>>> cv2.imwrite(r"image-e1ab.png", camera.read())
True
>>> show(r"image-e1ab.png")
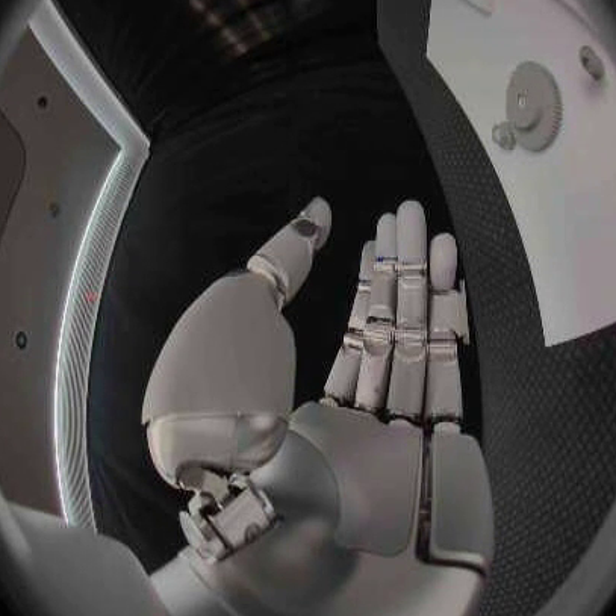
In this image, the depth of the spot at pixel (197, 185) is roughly 0.79 metres.
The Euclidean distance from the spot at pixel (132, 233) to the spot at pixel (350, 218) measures 1.20 metres.
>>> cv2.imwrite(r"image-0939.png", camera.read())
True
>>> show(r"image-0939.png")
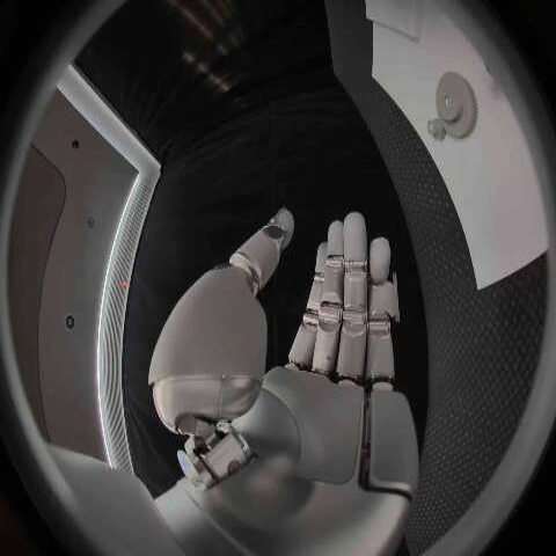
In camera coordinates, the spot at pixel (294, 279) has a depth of 0.54 metres.
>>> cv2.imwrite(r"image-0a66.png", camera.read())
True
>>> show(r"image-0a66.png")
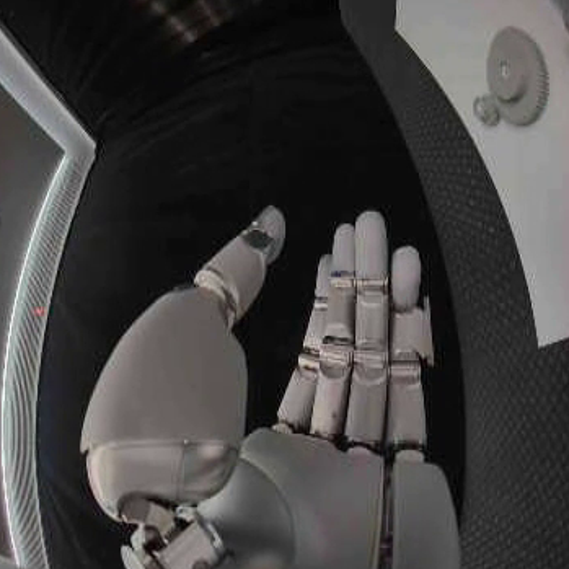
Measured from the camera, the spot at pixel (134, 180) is 0.83 metres away.
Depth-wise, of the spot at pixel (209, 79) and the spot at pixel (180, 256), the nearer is the spot at pixel (180, 256).
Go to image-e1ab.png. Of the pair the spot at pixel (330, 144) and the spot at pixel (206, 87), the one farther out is the spot at pixel (206, 87).
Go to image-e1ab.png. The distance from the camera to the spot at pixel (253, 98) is 0.80 metres.
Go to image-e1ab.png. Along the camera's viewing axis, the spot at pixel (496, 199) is 0.15 metres out.
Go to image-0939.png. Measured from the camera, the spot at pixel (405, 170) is 0.19 metres away.
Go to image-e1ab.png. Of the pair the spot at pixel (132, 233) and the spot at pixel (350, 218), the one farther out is the spot at pixel (132, 233).
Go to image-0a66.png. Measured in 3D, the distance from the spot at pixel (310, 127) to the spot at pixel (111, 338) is 0.90 metres.
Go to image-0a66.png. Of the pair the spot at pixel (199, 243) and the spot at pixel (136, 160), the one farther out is the spot at pixel (136, 160).
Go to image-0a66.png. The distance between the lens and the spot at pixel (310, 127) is 0.66 metres.
